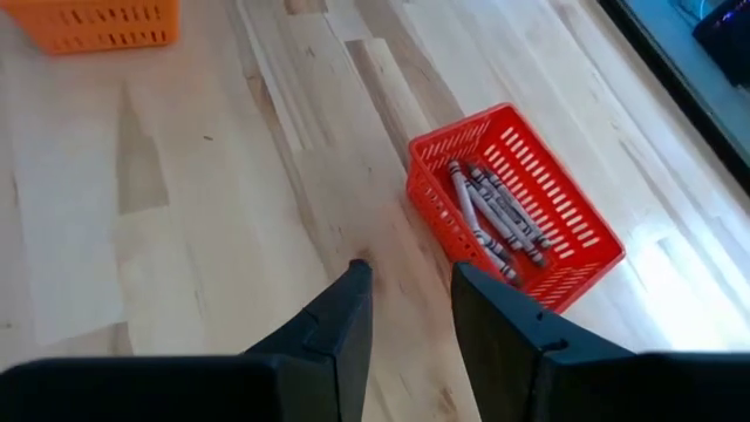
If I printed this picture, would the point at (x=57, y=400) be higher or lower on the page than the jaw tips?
Lower

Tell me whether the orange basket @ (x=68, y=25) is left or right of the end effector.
Left

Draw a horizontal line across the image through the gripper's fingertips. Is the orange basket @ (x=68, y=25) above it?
Yes

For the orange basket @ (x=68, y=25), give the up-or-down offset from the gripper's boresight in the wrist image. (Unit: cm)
Up: 8.6 centimetres

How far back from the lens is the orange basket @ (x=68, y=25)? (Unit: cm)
Approximately 26.4 centimetres

